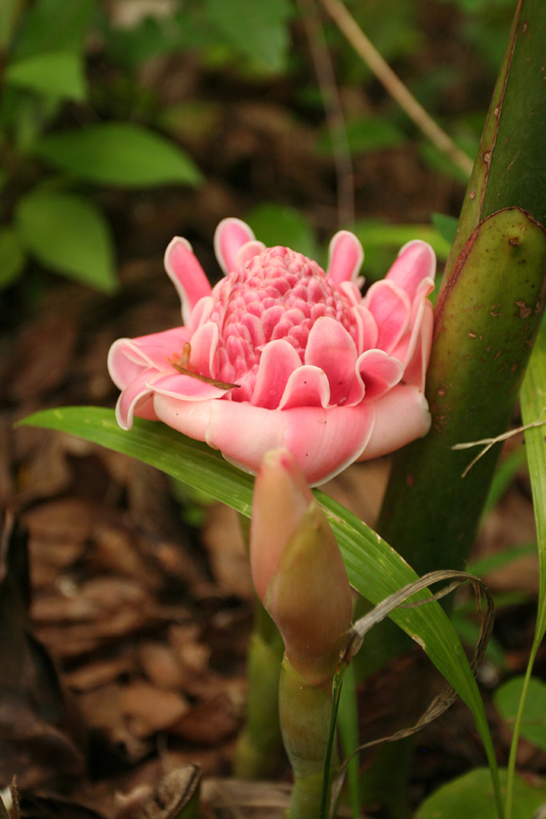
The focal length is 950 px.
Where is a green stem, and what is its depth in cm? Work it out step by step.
Location: (260, 697)
Endpoints: (248, 521), (258, 777)
Span in pixels = √((258 − 248)² + (777 − 521)²) = 256 px
Physical span ≈ 11.1 cm
Distance from the camera = focal length × physical span / span in pixels = 950 × 11.1 / 256 = 41.2 cm
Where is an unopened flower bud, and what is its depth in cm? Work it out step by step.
Location: (299, 568)
Endpoints: (273, 451), (326, 681)
Span in pixels = √((326 − 273)² + (681 − 451)²) = 236 px
Physical span ≈ 7.0 cm
Distance from the camera = focal length × physical span / span in pixels = 950 × 7.0 / 236 = 28.2 cm
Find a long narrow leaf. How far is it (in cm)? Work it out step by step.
Location: (347, 530)
Endpoints: (44, 412), (491, 743)
Span in pixels = √((491 − 44)² + (743 − 412)²) = 556 px
Physical span ≈ 19.1 cm
Distance from the camera = focal length × physical span / span in pixels = 950 × 19.1 / 556 = 32.6 cm
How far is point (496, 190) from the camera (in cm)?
32.6
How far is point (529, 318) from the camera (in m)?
0.330
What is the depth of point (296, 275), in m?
0.335
